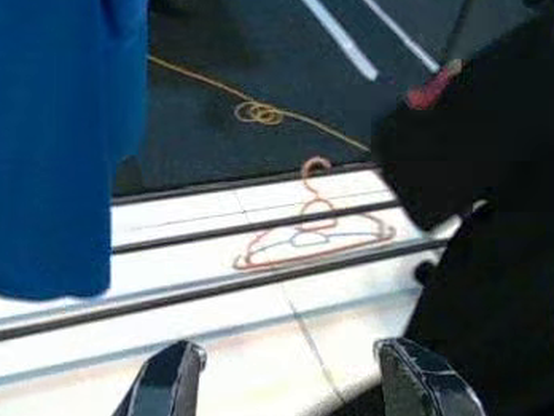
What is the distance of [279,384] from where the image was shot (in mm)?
968

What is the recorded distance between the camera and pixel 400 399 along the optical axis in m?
0.099

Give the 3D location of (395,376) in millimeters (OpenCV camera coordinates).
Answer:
(19, 27, 103)

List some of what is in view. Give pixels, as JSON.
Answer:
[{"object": "thin orange wire hanger", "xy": [311, 231]}]

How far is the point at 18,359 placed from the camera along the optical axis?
3.010 feet

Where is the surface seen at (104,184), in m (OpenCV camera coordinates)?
(-0.116, -0.016, 0.430)

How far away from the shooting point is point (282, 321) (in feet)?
3.491

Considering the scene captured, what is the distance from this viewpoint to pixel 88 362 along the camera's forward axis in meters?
0.932

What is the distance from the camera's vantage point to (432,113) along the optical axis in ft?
1.457

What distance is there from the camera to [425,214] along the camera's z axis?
465 millimetres

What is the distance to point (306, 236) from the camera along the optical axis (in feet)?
4.022

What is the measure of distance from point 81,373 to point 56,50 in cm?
64.9

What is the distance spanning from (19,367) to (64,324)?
4.27 inches
